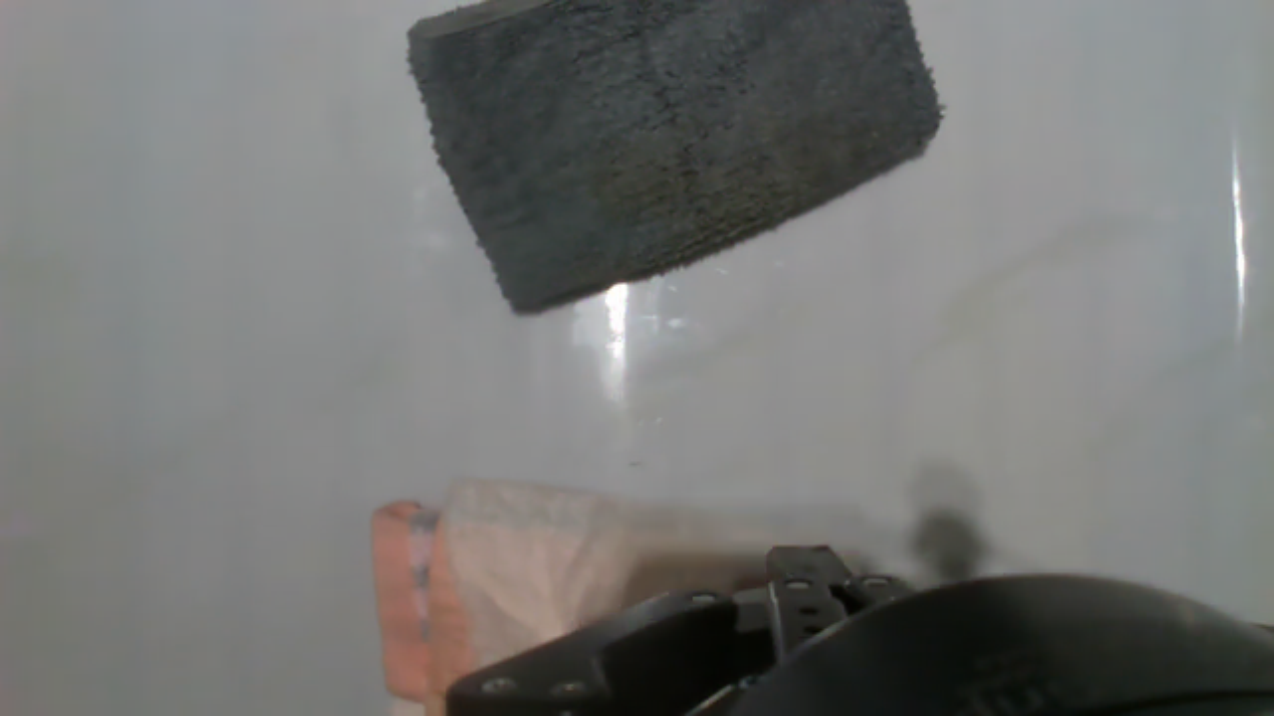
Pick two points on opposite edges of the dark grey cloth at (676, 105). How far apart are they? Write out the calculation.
True size ~ 18.6 cm
Edges: (450, 175), (912, 32)
Apparent size = sqrt((912 - 450)**2 + (175 - 32)**2) = 484 px
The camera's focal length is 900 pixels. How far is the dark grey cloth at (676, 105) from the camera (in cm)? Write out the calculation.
Distance = focal length * true size / apparent size = 900 * 18.6 / 484 = 34.6 cm
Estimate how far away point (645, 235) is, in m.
0.357
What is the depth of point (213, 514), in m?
0.374
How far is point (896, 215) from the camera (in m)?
0.387
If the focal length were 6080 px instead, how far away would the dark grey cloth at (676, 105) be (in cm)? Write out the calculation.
Distance = focal length * true size / apparent size = 6080 * 18.6 / 484 = 233.7 cm
